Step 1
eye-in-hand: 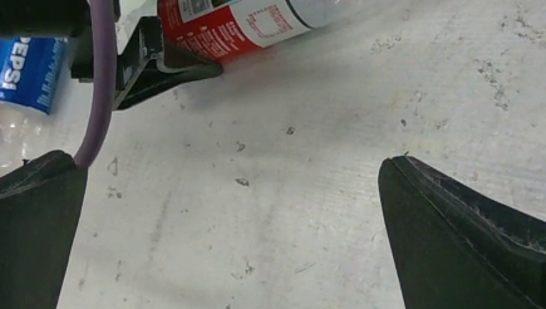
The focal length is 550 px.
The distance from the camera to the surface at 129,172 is 406 mm.
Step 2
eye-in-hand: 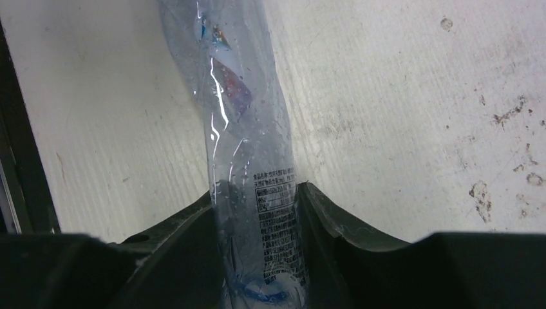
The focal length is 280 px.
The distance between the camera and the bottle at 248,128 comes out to 121 mm.
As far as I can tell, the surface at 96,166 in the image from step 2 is 153 mm from the camera.
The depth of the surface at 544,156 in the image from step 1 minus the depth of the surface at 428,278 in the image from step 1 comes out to 147 mm.
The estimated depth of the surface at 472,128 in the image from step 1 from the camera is 286 mm.
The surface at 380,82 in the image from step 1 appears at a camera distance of 318 mm.
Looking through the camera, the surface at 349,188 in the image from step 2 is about 153 mm away.
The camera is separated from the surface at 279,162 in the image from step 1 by 340 mm.
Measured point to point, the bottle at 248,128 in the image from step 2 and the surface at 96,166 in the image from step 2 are 94 mm apart.
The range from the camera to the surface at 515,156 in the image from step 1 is 272 mm.
